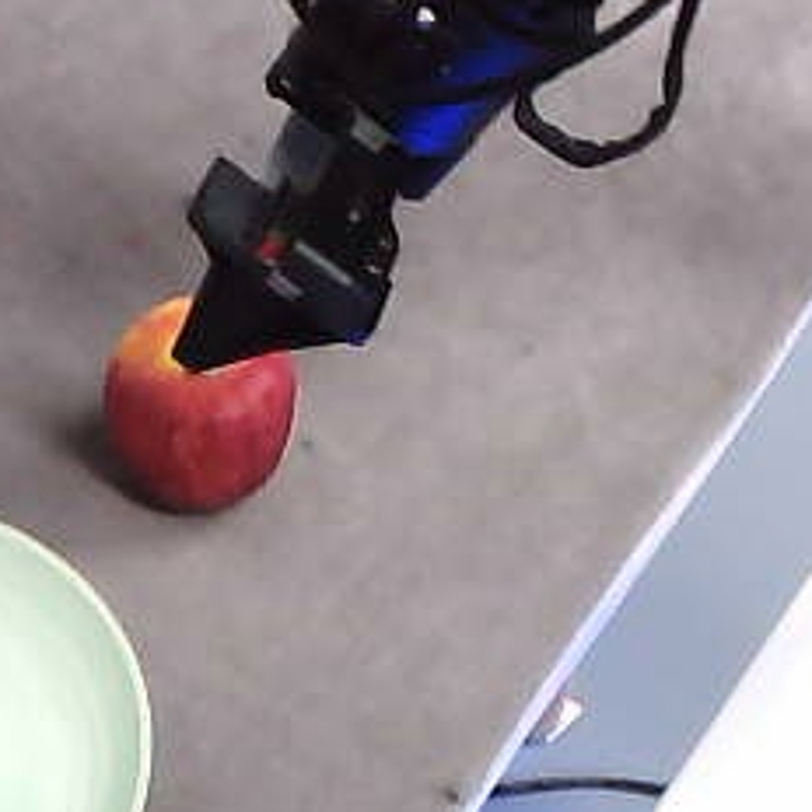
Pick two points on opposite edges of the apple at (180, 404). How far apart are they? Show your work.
Actual span ~ 7.0 cm
Edge pixels: (109, 365), (278, 458)
Apparent span = sqrt((278 - 109)**2 + (458 - 365)**2) = 193 px
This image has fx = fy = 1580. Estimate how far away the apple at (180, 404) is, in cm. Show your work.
Depth = focal length * actual span / apparent span = 1580 * 7.0 / 193 = 57.3 cm
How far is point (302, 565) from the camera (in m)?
0.586
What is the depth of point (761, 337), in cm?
66.4
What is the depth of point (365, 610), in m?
0.577
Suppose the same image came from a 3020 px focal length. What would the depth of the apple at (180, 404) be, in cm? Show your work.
Depth = focal length * actual span / apparent span = 3020 * 7.0 / 193 = 109.5 cm
